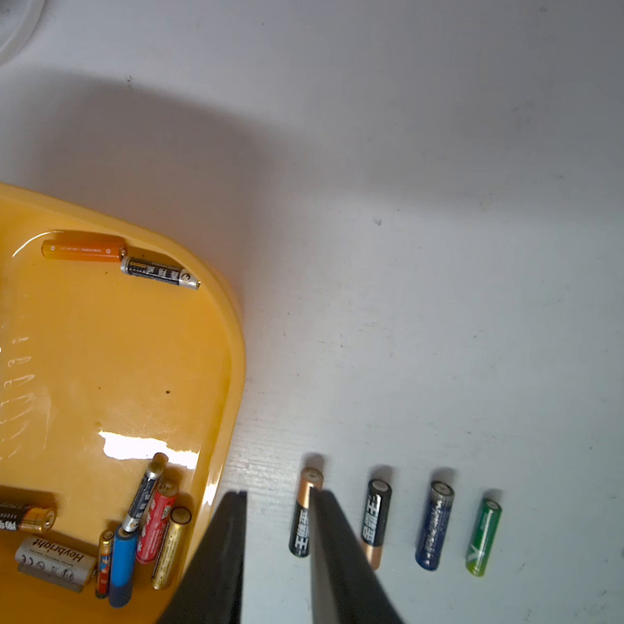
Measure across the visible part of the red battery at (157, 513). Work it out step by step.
True size ≈ 5.2 cm
Edge pixels: (144, 563), (167, 479)
Size in pixels = √((167 - 144)² + (563 - 479)²) = 87 px
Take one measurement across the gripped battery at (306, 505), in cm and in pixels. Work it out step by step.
True size ≈ 5.0 cm
Edge pixels: (297, 556), (313, 468)
Size in pixels = √((313 - 297)² + (556 - 468)²) = 89 px
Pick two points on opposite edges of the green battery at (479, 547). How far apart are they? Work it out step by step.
True size ≈ 4.6 cm
Edge pixels: (472, 574), (493, 501)
Size in pixels = √((493 - 472)² + (574 - 501)²) = 76 px
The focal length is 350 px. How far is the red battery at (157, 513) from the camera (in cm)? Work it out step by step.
Depth = focal length × true size / size in pixels = 350 × 5.2 / 87 = 20.9 cm
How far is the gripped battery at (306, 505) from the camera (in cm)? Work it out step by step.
Depth = focal length × true size / size in pixels = 350 × 5.0 / 89 = 19.7 cm
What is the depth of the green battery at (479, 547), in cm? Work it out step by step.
Depth = focal length × true size / size in pixels = 350 × 4.6 / 76 = 21.2 cm
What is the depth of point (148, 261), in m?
0.19
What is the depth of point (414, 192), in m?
0.18
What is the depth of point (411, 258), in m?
0.19
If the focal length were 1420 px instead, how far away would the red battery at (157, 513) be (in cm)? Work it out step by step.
Depth = focal length × true size / size in pixels = 1420 × 5.2 / 87 = 84.9 cm
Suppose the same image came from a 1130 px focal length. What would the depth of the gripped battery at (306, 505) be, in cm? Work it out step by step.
Depth = focal length × true size / size in pixels = 1130 × 5.0 / 89 = 63.5 cm
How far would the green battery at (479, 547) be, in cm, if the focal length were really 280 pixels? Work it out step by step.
Depth = focal length × true size / size in pixels = 280 × 4.6 / 76 = 16.9 cm
